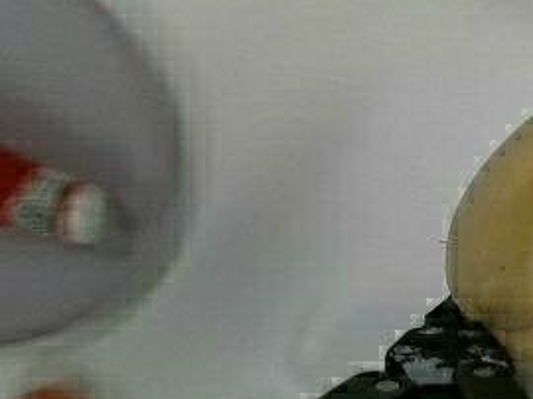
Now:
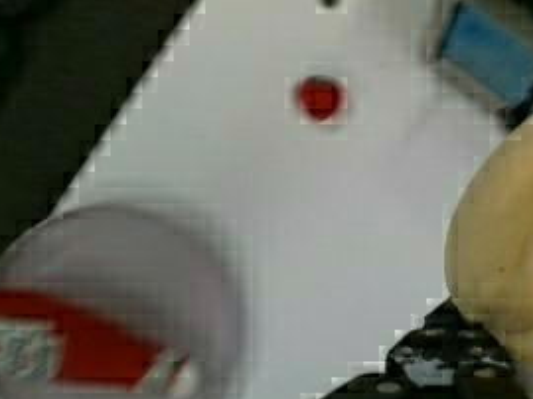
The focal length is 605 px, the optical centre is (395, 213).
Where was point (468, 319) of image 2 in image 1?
on the gripper
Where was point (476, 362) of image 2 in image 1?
on the gripper
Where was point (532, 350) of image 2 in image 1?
moved
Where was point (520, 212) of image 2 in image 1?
moved
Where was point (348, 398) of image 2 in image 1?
on the gripper
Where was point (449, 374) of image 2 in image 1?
on the gripper
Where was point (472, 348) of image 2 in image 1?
on the gripper
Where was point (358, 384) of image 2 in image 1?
on the gripper
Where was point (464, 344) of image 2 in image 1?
on the gripper
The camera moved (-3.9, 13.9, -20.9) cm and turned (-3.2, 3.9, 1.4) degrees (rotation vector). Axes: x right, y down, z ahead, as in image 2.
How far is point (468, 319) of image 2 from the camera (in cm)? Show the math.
In image 1: it moves with the camera, so can't triangulate
Estimated depth: about 14.4 cm
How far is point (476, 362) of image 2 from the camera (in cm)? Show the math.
In image 1: it moves with the camera, so can't triangulate
Estimated depth: about 11.9 cm
